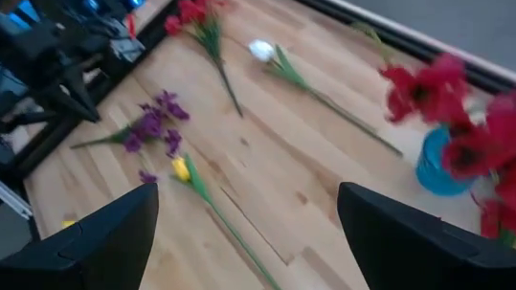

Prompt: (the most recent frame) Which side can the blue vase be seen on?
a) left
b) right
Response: b

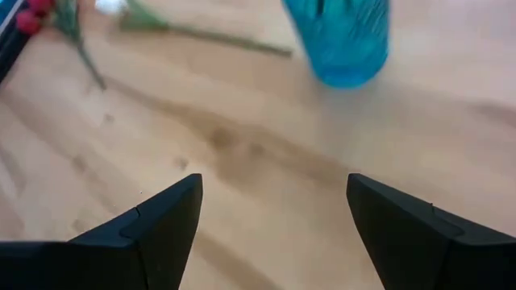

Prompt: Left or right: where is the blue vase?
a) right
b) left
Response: a

